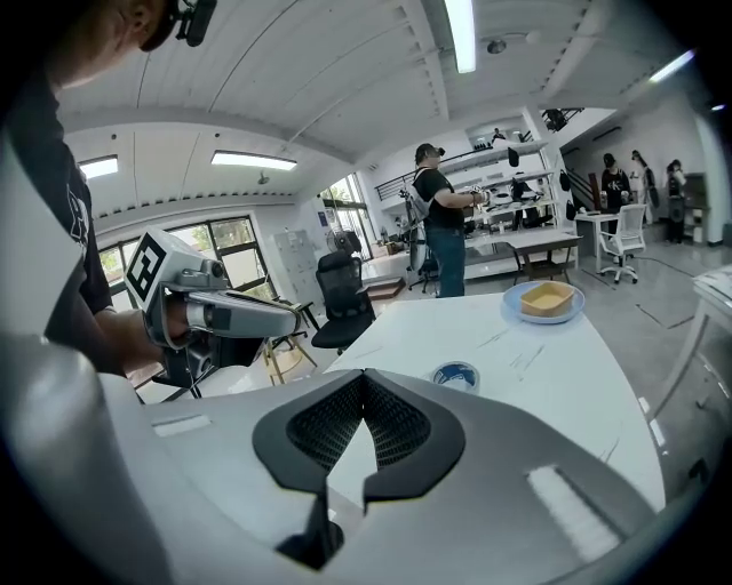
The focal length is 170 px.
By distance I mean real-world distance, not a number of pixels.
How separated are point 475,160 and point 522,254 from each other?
172.2 centimetres

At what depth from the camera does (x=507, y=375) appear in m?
0.26

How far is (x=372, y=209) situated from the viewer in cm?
573.6

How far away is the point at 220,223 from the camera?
9.044ft

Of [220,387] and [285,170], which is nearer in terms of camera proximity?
[220,387]

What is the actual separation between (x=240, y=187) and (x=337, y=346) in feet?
11.26

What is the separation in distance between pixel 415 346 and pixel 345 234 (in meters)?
5.03

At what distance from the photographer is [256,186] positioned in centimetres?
281.6

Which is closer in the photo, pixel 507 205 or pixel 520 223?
pixel 507 205

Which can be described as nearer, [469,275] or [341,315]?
[341,315]

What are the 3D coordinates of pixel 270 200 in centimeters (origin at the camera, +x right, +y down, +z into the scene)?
(-218.4, -196.9, 338.6)

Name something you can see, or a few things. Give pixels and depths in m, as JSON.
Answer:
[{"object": "tape", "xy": [455, 375], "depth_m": 0.305}]

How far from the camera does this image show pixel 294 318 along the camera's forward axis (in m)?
0.16

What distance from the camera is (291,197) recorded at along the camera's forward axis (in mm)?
3885

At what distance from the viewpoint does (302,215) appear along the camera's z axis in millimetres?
4299

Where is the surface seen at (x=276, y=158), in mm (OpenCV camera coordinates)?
(-1164, -1659, 1766)

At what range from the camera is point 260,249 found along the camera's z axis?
3.47 meters

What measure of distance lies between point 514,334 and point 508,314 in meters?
0.10
